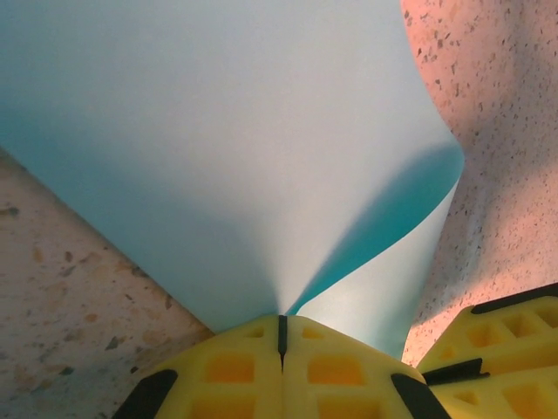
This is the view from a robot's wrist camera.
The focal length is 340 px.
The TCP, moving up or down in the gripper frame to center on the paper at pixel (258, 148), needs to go 5.0 centimeters up.
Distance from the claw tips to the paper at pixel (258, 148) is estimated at 5.1 centimeters.
